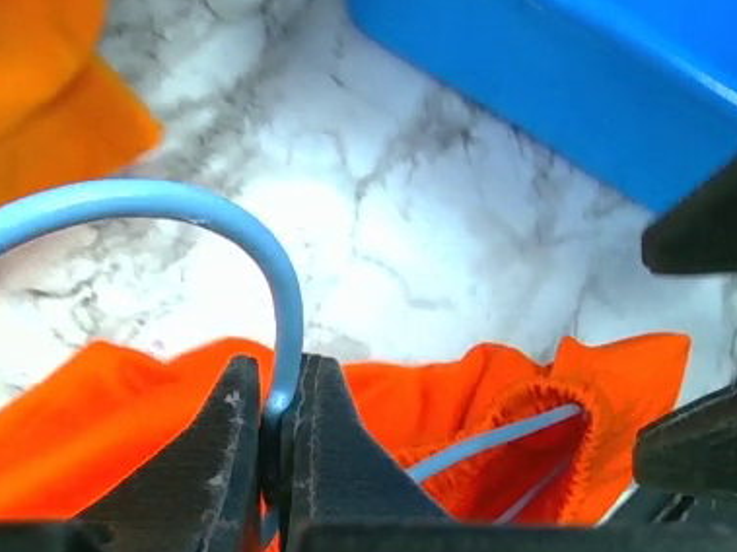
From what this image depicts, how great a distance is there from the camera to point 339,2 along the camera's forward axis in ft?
1.451

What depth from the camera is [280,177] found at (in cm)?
40.4

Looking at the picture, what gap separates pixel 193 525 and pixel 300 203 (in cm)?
33.3

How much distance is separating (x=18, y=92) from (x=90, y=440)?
13.4 cm

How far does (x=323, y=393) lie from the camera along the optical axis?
121 millimetres

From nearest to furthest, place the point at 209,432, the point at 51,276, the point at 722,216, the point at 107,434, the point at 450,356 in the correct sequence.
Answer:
the point at 209,432
the point at 722,216
the point at 107,434
the point at 51,276
the point at 450,356

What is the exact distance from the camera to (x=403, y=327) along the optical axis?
1.316 ft

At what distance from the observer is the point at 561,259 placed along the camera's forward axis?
439 mm

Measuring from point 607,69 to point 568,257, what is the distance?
11.2 cm

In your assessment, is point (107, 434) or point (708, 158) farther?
point (708, 158)

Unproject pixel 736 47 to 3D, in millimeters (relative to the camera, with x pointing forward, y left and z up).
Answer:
(510, -219, 137)

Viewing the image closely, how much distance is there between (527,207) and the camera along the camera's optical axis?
442 mm

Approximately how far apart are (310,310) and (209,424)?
0.926ft

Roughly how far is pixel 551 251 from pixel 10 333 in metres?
0.263

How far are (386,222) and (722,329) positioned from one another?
0.193 meters

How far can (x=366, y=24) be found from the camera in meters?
0.429

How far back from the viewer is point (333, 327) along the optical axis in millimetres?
390

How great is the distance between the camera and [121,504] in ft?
0.267

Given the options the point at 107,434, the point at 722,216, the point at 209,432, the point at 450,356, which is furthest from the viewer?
the point at 450,356

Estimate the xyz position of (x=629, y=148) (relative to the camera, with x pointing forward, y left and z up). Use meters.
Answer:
(0.411, -0.125, 0.061)

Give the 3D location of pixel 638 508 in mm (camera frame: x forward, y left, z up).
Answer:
(401, -126, -109)

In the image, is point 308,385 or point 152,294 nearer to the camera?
point 308,385

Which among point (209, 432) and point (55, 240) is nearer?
point (209, 432)
